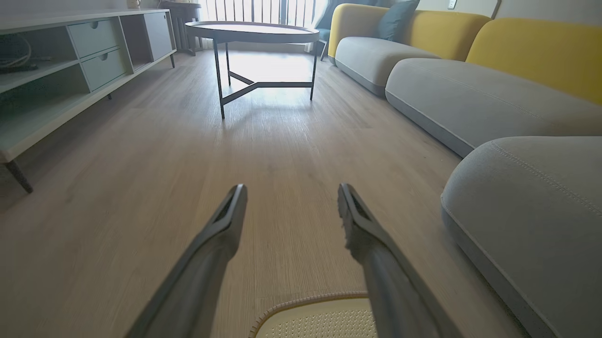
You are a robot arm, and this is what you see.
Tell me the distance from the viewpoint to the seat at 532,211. 0.441 m
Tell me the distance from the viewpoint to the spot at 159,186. 0.845 m
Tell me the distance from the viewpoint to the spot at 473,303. 0.547 m
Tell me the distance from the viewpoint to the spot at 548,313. 0.403 m
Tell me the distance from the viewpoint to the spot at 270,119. 1.382 m
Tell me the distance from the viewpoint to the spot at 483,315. 0.524 m
